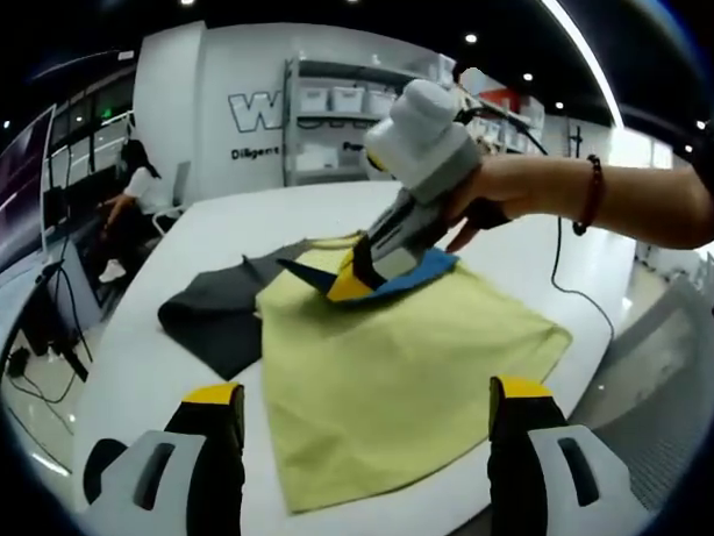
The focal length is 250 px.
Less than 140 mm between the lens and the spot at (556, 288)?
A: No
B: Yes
A
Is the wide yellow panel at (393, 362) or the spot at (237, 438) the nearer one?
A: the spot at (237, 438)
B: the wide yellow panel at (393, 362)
A
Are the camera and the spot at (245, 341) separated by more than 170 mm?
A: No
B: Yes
B
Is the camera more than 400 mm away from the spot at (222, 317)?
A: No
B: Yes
A
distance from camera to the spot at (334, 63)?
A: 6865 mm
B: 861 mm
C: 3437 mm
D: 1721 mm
D
